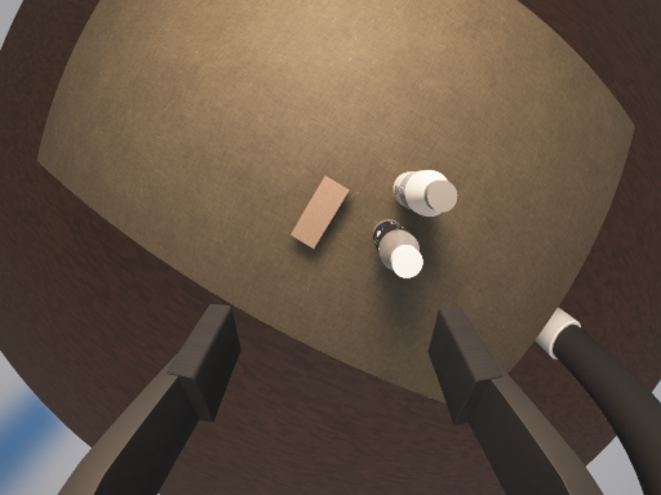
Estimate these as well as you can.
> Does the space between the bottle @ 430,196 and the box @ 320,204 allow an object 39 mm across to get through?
Yes.
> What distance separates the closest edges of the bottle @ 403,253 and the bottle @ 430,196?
About 24 mm.
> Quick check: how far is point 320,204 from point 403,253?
About 143 mm.
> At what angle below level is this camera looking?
About 76 degrees.
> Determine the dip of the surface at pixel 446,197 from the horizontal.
About 0 degrees.
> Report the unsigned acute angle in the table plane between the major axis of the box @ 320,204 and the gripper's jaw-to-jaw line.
About 60 degrees.
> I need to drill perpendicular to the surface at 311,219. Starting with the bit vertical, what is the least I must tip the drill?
About 0 degrees.
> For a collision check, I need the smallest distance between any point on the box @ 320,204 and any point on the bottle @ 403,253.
About 58 mm.
